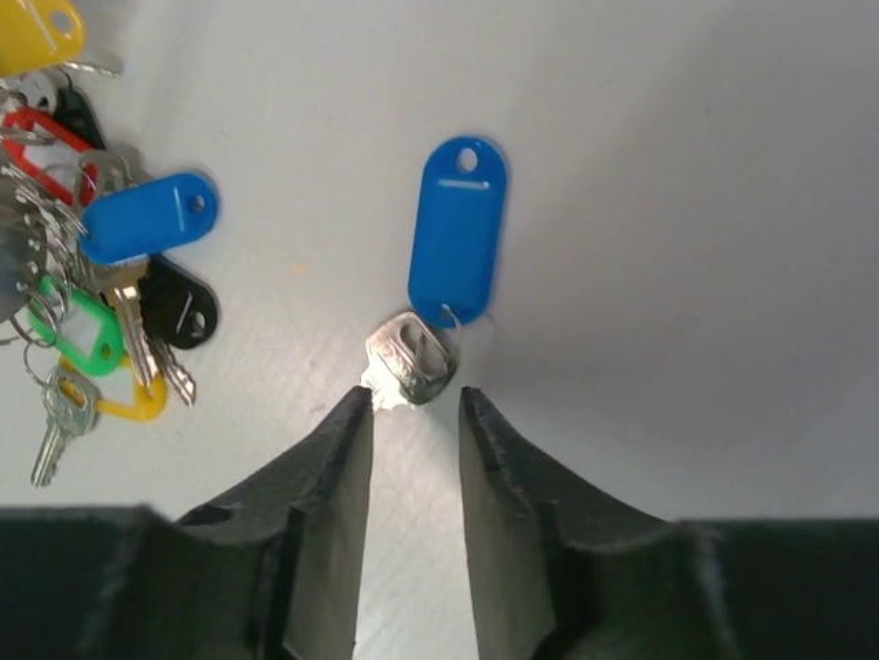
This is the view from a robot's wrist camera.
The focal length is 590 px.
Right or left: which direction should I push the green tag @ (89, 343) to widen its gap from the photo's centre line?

left

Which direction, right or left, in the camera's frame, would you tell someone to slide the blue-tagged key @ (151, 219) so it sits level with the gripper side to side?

right

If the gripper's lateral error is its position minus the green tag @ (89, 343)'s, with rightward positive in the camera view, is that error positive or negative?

positive

